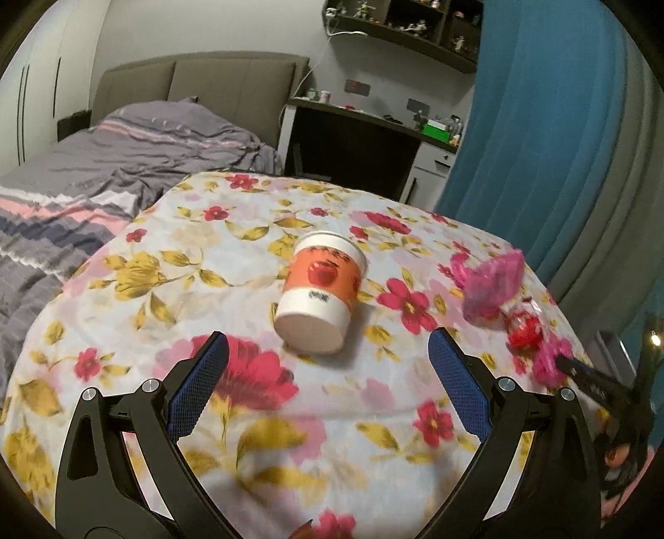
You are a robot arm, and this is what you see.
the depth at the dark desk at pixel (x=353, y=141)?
135.4 centimetres.
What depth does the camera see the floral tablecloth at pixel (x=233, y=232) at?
30.2 centimetres.
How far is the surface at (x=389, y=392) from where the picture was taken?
18.0 centimetres.
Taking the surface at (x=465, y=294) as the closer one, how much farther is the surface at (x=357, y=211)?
17.1 centimetres.
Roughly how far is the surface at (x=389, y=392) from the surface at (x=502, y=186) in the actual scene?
98.0 centimetres.
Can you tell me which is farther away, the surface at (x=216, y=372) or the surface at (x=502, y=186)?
The surface at (x=502, y=186).
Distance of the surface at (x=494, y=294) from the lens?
24.6 centimetres.
